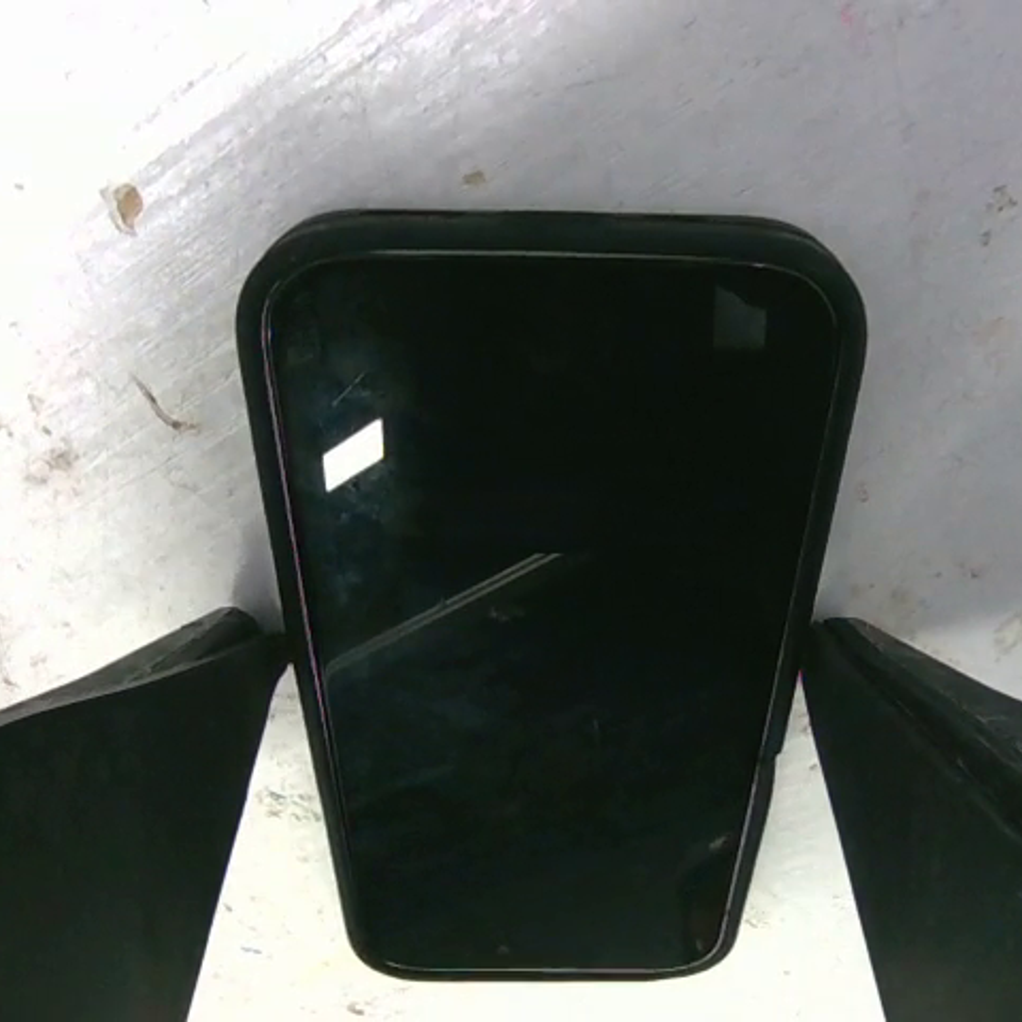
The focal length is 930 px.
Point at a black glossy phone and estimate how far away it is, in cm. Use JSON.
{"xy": [550, 384], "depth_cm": 11.6}
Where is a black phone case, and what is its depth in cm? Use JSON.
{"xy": [363, 233], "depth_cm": 10.7}
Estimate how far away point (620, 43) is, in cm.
10.2
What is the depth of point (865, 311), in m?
0.119
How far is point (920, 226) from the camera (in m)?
0.113
